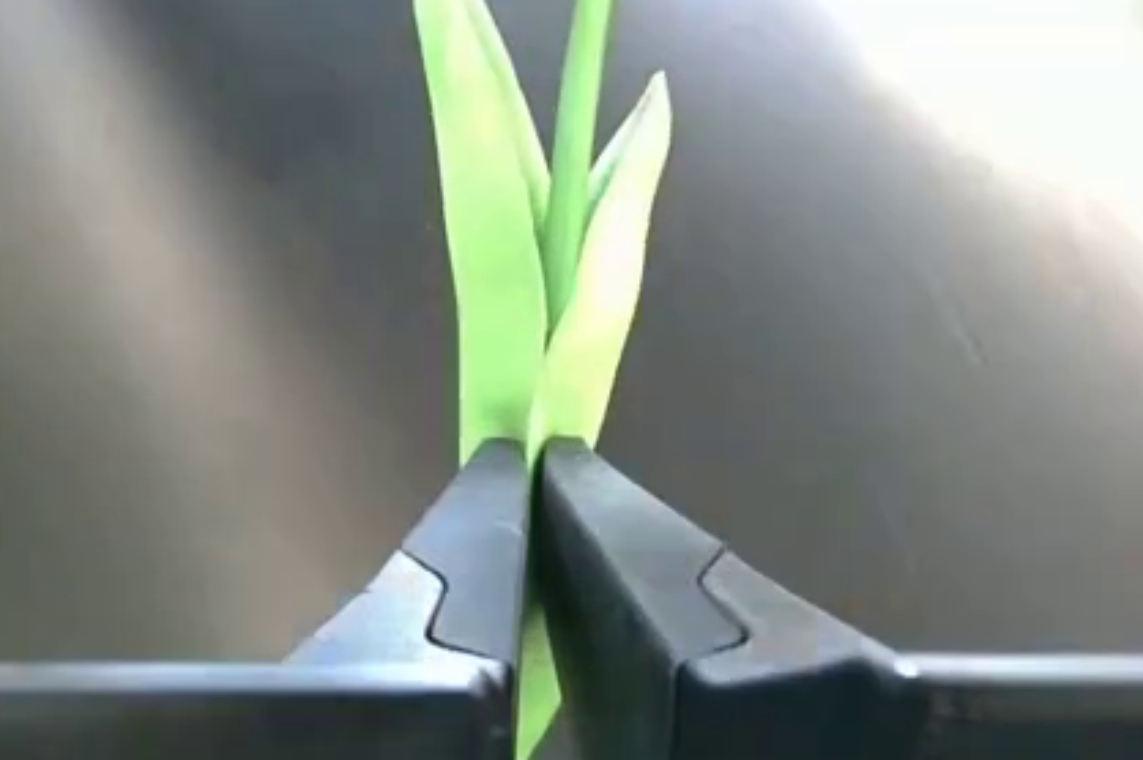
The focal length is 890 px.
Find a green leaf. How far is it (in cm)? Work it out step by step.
Position in the image: (488, 146)
Edges: (444, 192), (545, 181)
Size in pixels = sqrt((545 - 444)**2 + (192 - 181)**2) = 102 px
True size ~ 1.3 cm
Depth = focal length * true size / size in pixels = 890 * 1.3 / 102 = 11.3 cm
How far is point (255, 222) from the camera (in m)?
0.26
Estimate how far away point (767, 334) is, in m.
0.23
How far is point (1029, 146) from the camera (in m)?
0.25
